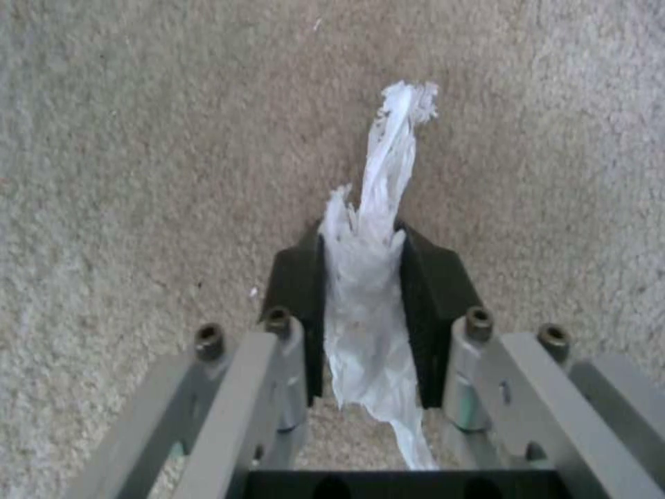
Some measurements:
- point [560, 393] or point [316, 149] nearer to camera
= point [560, 393]
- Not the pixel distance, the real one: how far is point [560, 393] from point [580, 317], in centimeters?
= 9.7
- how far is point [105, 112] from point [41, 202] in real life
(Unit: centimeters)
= 3.5
